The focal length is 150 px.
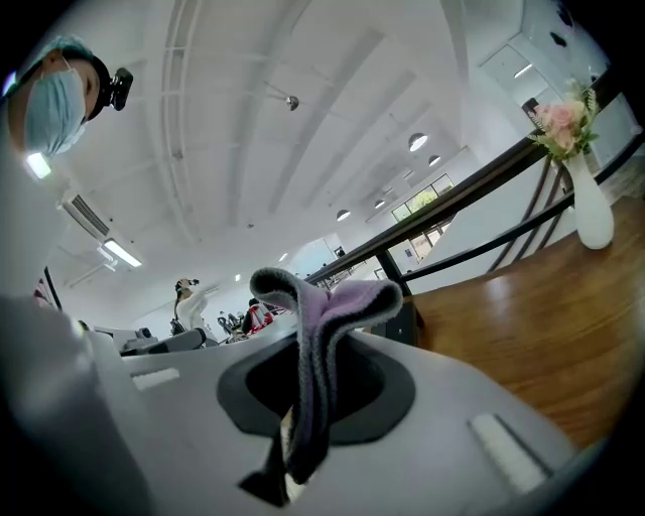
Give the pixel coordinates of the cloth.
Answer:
(334, 312)

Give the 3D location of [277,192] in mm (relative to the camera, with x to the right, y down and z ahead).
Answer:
(-1406, -2058, 4711)

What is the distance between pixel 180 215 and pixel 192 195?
71.6 cm

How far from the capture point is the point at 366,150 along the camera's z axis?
172.76 inches

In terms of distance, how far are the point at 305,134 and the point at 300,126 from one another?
31.4cm

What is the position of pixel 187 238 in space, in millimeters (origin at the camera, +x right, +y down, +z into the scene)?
(-4164, -547, 3907)

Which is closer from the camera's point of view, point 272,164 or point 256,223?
point 272,164

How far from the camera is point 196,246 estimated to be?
4414 mm

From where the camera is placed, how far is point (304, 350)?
8.3 centimetres

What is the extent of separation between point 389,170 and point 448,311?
253.53 inches

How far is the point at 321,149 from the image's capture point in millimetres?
3895

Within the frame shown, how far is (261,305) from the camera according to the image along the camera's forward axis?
7.049 feet

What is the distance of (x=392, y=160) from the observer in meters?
4.893

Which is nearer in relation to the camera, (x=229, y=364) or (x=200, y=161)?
(x=229, y=364)

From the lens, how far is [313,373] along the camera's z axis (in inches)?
3.19

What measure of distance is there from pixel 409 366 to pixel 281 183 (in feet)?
16.800

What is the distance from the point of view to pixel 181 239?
12.312 feet

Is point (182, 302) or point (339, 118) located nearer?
point (182, 302)
